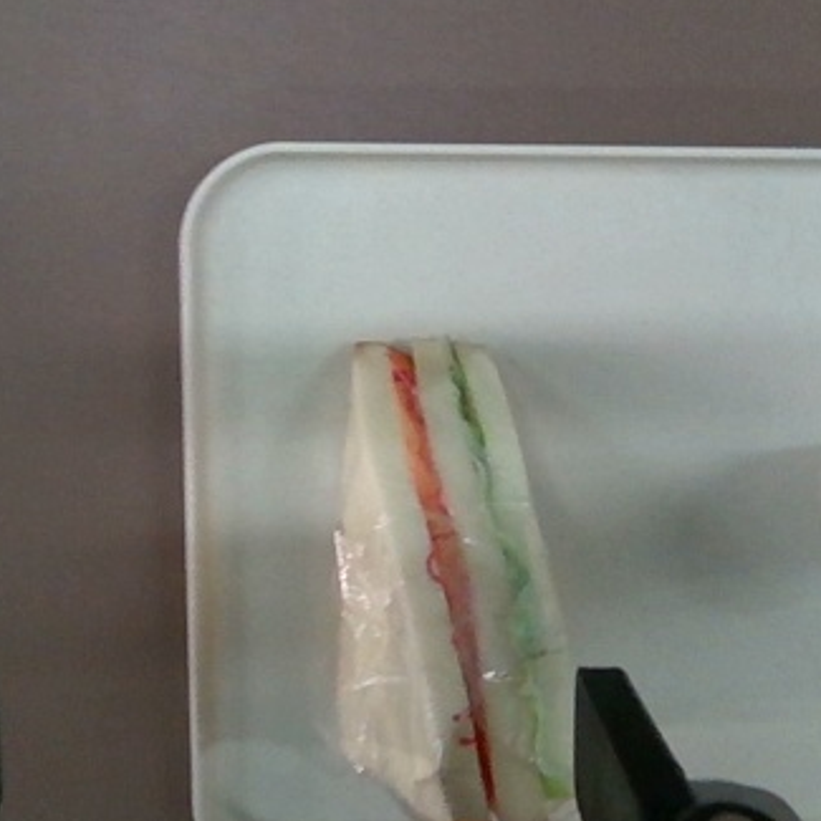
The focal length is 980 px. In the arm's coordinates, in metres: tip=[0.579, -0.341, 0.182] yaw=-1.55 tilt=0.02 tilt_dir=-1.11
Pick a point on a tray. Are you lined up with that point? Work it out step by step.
Tray: at (703, 319)
Where the gripper would land: (306, 400)
Gap right in the picture: about 0.137 m
Gap up in the picture: about 0.027 m
Picture right, in the arm's axes = (cos(yaw), sin(yaw)) = (cos(-1.55), sin(-1.55)) = (0.021, -1.000)
Picture up, in the arm's axes = (-sin(yaw), cos(yaw)) = (1.000, 0.021)
Move = gap right * picture right + gap up * picture up = 0.137 * (0.021, -1.000) + 0.027 * (1.000, 0.021) = (0.030, -0.136) m
Target = tip + move = (0.579, -0.341) + (0.030, -0.136) = (0.609, -0.477) m
Distance to move = sqrt(0.030^2 + (-0.136)^2) = 0.139 m
Lined up (within 0.02 m)? 0.139 >= 0.02, so no
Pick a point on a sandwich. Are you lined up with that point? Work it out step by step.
Sandwich: at (455, 660)
Where the gripper would land: (306, 400)
Gap right in the picture: about 0.042 m
Gap up in the picture: about -0.052 m
Picture right, in the arm's axes = (cos(yaw), sin(yaw)) = (cos(-1.55), sin(-1.55)) = (0.021, -1.000)
Picture up, in the arm's axes = (-sin(yaw), cos(yaw)) = (1.000, 0.021)
Move = gap right * picture right + gap up * picture up = 0.042 * (0.021, -1.000) + (-0.052) * (1.000, 0.021) = (-0.051, -0.043) m
Target = tip + move = (0.579, -0.341) + (-0.051, -0.043) = (0.528, -0.384) m
Distance to move = sqrt((-0.051)^2 + (-0.043)^2) = 0.067 m
Lined up (within 0.02 m)? 0.067 >= 0.02, so no
